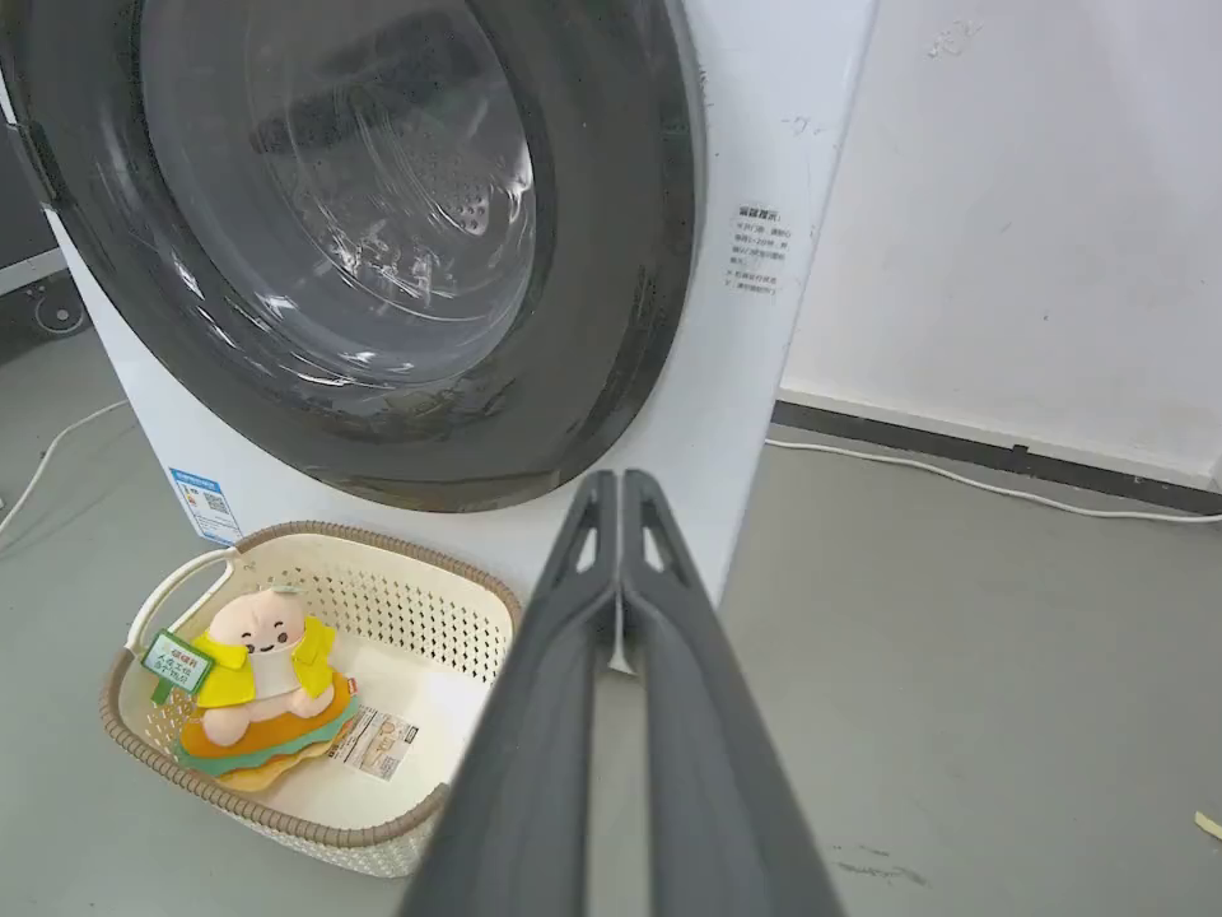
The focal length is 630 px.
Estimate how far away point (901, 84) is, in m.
0.702
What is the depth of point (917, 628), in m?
0.723
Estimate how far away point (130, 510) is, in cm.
82.1
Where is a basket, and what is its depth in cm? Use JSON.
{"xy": [418, 609], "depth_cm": 61.9}
